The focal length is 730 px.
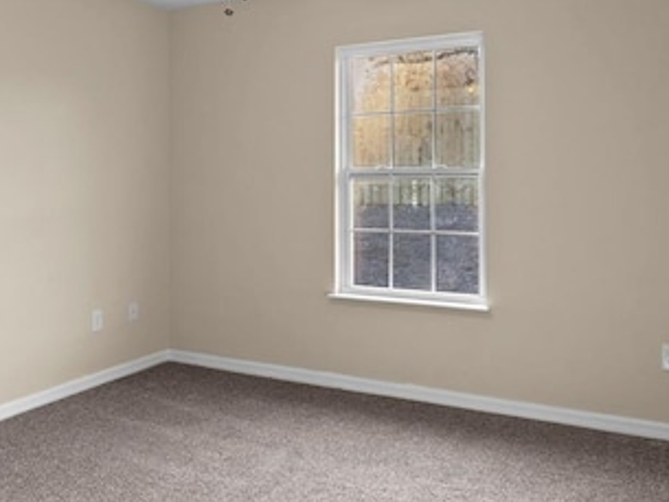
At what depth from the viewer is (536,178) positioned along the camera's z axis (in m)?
3.80

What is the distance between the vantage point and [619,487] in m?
3.06

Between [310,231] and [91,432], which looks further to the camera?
[310,231]

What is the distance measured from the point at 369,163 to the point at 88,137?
1674mm

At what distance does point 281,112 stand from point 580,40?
178 cm

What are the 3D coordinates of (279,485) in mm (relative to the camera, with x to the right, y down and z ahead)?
(-230, 951, 3071)

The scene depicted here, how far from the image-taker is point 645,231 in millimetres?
3586

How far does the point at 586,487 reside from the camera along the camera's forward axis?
3063 millimetres

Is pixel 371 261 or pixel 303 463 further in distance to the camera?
pixel 371 261

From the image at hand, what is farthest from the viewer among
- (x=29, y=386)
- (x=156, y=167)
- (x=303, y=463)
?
(x=156, y=167)

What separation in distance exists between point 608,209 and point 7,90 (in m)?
3.13

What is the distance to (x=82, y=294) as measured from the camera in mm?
4249

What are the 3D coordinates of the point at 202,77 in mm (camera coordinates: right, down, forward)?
(-872, -1149, 4684)

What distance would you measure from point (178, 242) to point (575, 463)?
2.82m

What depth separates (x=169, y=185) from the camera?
4.88m

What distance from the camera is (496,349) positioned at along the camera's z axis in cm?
398

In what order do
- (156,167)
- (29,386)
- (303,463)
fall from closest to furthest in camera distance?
(303,463) < (29,386) < (156,167)

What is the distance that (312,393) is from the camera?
4311mm

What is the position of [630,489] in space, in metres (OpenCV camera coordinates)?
(1.17, 0.94, 3.04)

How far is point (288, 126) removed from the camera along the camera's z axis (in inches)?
175

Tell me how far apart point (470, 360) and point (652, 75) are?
1734 mm

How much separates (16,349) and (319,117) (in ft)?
7.02
